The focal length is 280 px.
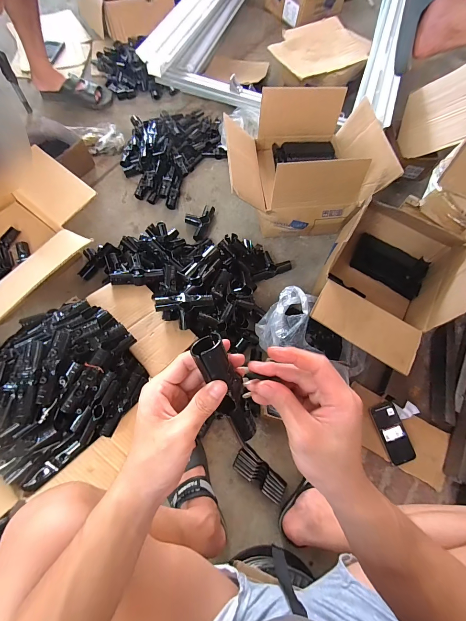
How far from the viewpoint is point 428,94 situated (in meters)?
1.055

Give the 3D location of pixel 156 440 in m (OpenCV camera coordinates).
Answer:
(-0.066, 0.112, 0.244)

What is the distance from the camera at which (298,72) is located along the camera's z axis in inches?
45.97

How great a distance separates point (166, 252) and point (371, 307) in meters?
0.565

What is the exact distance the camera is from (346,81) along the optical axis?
117.3 centimetres

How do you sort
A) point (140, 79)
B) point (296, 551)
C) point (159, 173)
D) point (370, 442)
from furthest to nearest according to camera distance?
point (140, 79) → point (159, 173) → point (370, 442) → point (296, 551)

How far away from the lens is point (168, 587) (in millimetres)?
358

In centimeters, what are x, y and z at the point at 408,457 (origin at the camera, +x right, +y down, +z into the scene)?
(44.6, 37.2, 72.0)

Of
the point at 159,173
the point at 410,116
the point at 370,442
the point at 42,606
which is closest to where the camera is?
the point at 42,606

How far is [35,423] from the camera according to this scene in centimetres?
51.9

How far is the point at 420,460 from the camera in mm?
722

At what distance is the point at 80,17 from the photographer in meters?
1.366

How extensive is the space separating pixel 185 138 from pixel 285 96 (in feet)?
1.250

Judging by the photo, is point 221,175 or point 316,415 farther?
point 221,175

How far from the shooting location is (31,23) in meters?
0.966

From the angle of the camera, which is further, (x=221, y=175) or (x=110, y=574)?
(x=221, y=175)

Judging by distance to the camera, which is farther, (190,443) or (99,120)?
(99,120)

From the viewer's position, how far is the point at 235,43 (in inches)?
58.25

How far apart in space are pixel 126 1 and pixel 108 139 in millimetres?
746

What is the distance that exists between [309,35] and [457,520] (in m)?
1.714

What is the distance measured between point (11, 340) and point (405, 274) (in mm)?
1087

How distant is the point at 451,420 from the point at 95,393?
86.6 centimetres

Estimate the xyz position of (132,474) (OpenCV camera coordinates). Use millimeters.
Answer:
(-86, 140, 242)
